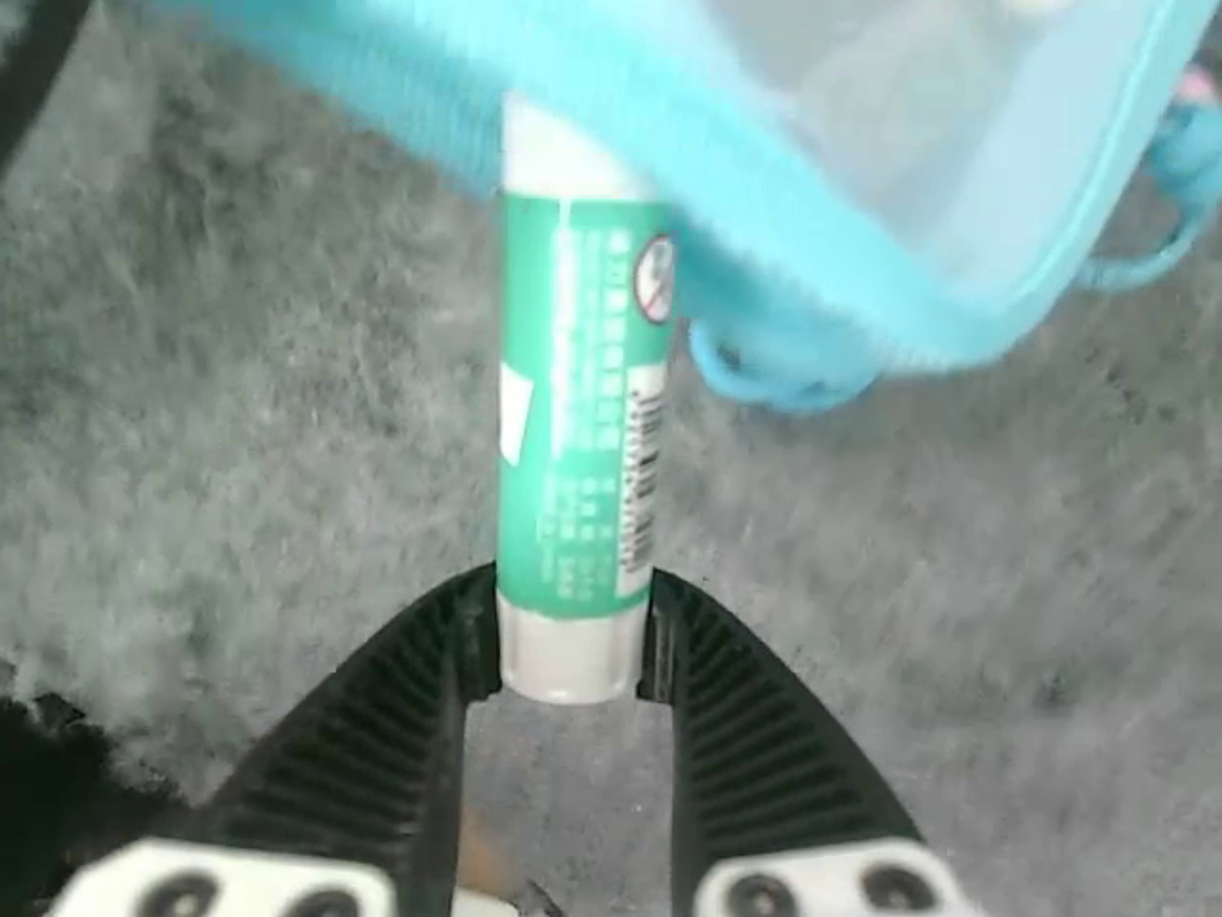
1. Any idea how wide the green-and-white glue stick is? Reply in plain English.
For the green-and-white glue stick, the width is 2.0 cm.
